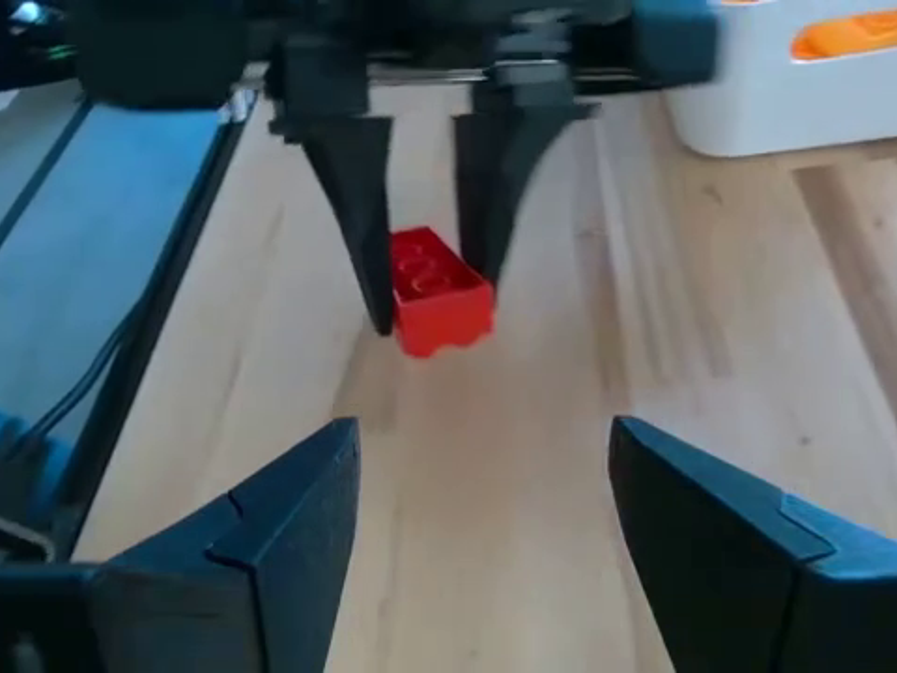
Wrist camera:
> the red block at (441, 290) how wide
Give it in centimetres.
3.3 centimetres
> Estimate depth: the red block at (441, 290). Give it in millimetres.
207 millimetres or so.
